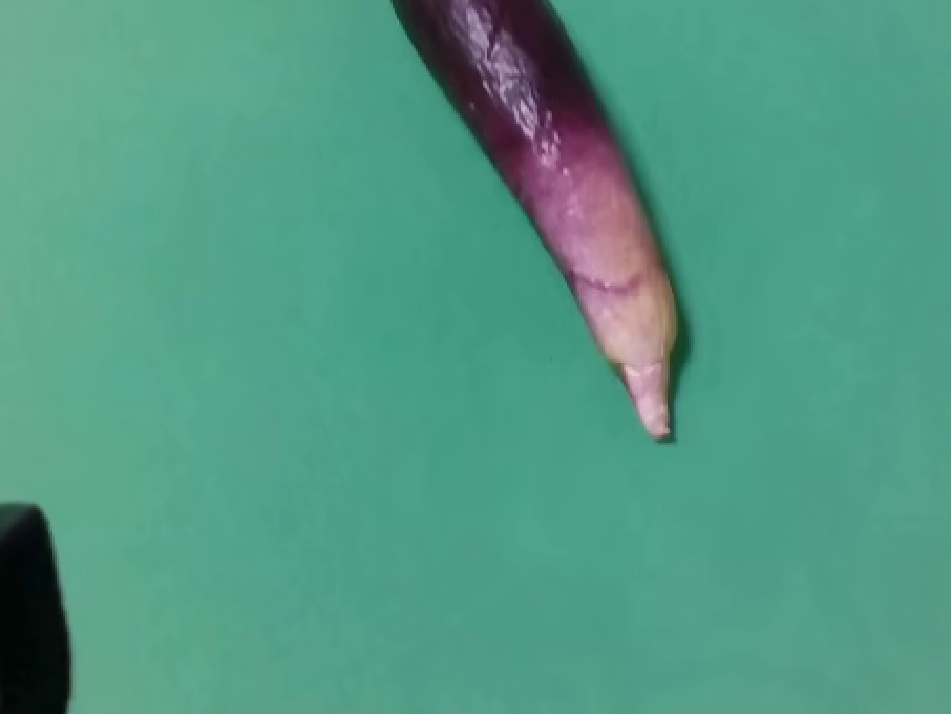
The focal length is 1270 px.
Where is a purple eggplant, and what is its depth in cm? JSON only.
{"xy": [488, 32], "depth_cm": 31.1}
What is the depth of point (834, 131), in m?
0.357
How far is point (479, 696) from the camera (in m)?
0.283
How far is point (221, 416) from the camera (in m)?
0.310
